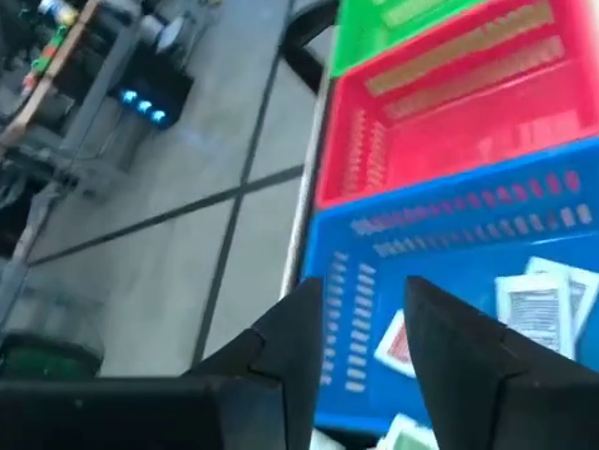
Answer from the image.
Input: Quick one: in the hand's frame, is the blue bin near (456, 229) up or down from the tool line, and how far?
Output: Down 22 mm.
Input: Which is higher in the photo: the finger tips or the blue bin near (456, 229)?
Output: The blue bin near (456, 229).
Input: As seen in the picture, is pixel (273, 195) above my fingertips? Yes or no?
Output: Yes.
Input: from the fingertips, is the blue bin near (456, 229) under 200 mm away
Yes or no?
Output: Yes.
